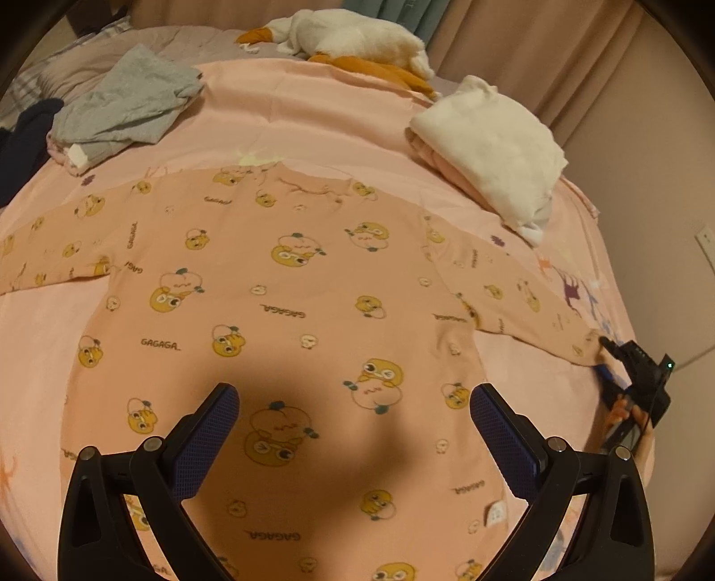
**Question:** How far off is pixel (x=199, y=280) from whoever took this picture in centimetres?
**Answer:** Pixel (x=199, y=280) has a depth from the camera of 19.9 centimeters.

**Question:** Please report the distance between the lens and pixel (x=475, y=218). Give it in centimetres.
**Answer:** Pixel (x=475, y=218) lies at roughly 37.4 centimeters from the camera.

**Question:** Can you tell how far pixel (x=261, y=273) is from the camera in centimetres?
**Answer:** In this image, the depth of pixel (x=261, y=273) is roughly 22.0 centimeters.

**Question:** For this image, is the camera closer to pixel (x=444, y=456) or not, when compared with pixel (x=323, y=72)?
**Answer:** yes

**Question:** Q: distance between pixel (x=199, y=280) and pixel (x=353, y=138) in centimetres?
**Answer:** The real-world distance between pixel (x=199, y=280) and pixel (x=353, y=138) is approximately 34.8 centimeters.

**Question:** please estimate depth for pixel (x=398, y=422)
Give it in centimetres.
**Answer:** The z-distance from the camera to pixel (x=398, y=422) is 19.2 centimeters.

